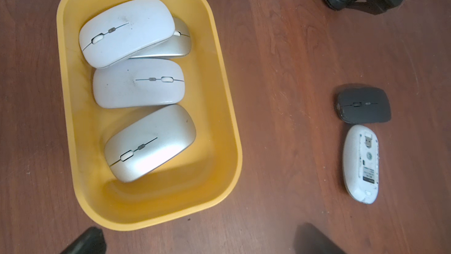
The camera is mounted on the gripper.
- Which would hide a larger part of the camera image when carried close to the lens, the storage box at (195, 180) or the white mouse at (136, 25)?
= the storage box
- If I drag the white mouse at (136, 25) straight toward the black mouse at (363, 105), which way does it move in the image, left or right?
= right
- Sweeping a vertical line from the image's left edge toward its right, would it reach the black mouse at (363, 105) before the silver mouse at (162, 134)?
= no
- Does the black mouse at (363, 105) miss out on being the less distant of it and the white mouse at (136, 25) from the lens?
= yes
